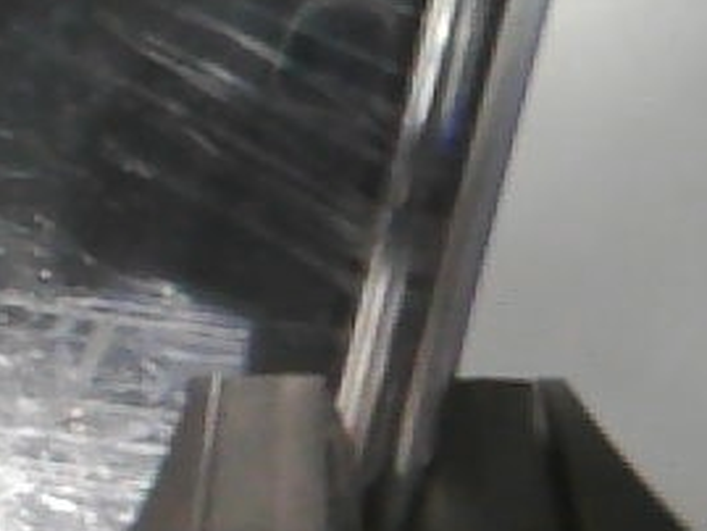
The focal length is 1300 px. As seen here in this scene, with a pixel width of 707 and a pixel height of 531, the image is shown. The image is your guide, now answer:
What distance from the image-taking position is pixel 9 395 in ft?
0.507

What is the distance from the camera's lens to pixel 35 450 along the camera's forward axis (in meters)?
0.156

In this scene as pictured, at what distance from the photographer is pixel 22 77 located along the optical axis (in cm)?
14.7

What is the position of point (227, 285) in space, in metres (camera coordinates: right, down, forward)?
(-0.015, 0.002, 0.152)

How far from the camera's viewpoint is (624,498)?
9.7 centimetres

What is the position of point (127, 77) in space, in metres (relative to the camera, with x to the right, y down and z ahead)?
(-0.026, -0.021, 0.146)

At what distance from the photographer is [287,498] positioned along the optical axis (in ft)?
0.324

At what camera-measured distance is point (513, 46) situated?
16.1cm

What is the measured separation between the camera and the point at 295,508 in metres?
0.098

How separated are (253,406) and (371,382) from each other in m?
0.036

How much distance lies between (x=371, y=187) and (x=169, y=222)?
24 mm

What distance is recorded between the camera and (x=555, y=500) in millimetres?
100

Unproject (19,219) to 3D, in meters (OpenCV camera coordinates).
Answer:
(-0.038, -0.005, 0.151)

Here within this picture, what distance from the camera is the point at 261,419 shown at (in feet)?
0.355

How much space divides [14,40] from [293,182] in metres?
0.035
